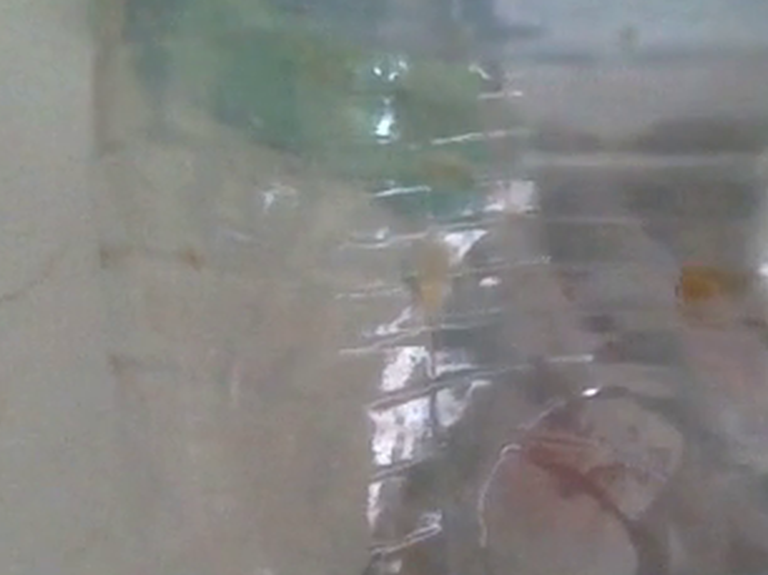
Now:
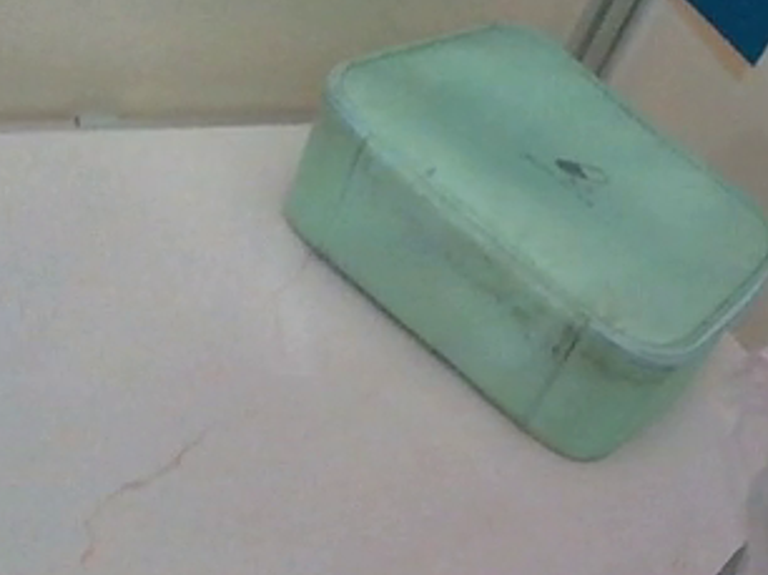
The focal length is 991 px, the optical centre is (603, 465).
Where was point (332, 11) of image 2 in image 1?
out of view
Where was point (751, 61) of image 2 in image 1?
out of view
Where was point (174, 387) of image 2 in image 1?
[25, 207]
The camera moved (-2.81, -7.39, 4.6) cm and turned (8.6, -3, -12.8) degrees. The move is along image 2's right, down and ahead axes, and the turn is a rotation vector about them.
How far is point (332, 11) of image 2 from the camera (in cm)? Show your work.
Match in image 1: out of view, so can't triangulate
Depth: about 63.4 cm
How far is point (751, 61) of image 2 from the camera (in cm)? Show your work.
Match in image 1: out of view, so can't triangulate
Depth: about 74.1 cm
